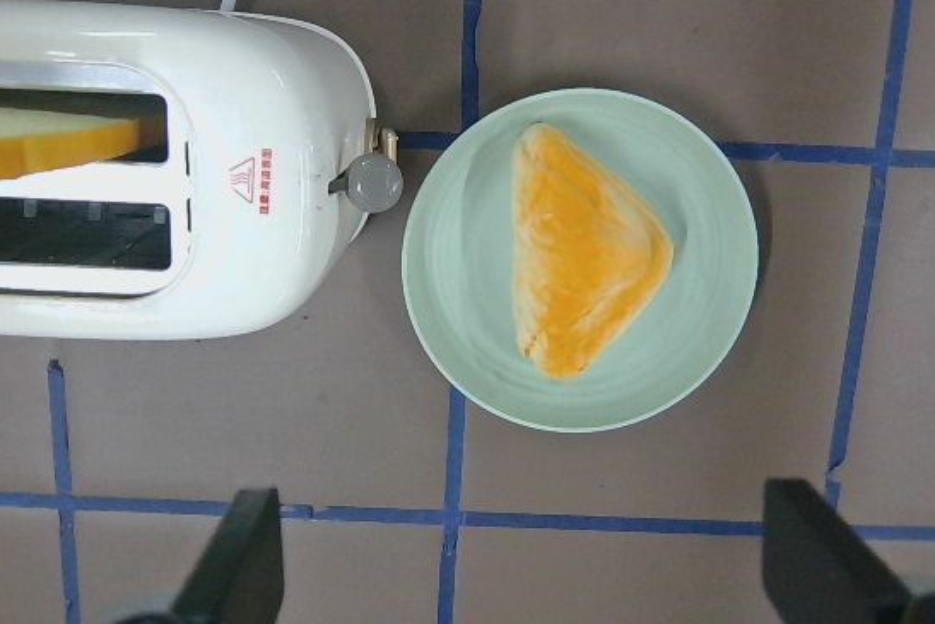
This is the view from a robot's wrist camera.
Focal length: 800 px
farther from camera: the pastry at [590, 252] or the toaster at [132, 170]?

The pastry.

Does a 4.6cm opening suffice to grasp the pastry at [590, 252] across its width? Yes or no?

No.

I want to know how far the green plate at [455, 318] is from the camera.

Roughly 46.5cm.

